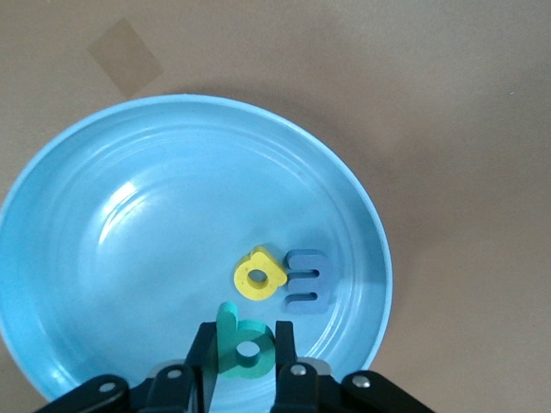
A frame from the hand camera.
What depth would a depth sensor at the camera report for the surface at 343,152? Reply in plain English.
Along the camera's viewing axis, the surface at 343,152 is 19.1 centimeters out.

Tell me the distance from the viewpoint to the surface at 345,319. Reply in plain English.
From the lens, the surface at 345,319 is about 20.5 centimeters away.

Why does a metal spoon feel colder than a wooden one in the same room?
Metal conducts heat away from your hand faster than wood does.

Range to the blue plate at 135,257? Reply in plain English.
From where the picture was taken, the blue plate at 135,257 is about 19.7 centimeters away.

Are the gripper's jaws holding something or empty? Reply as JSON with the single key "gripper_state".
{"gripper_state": "holding something"}

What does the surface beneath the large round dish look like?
Plain, brownish-tan surface

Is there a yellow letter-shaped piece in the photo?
Yes, there is

